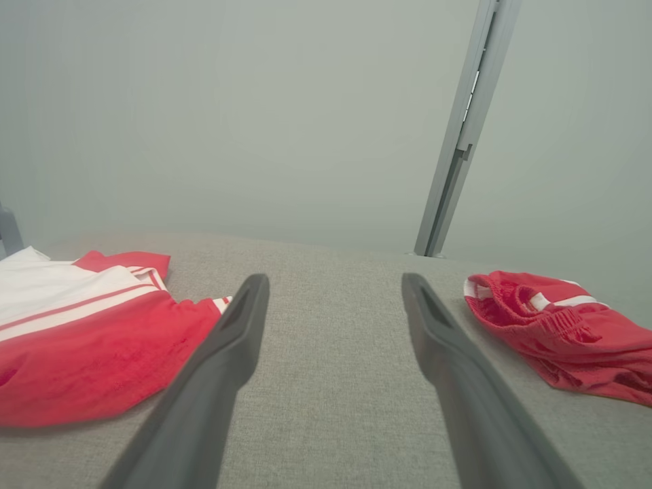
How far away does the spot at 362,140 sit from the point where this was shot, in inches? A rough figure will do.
It's 27 inches away.
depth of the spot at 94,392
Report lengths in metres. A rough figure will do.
About 0.19 metres from the camera.
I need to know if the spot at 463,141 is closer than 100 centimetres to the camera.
Yes
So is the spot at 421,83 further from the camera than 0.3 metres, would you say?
Yes
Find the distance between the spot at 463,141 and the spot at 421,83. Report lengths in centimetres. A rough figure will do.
Approximately 14 centimetres.
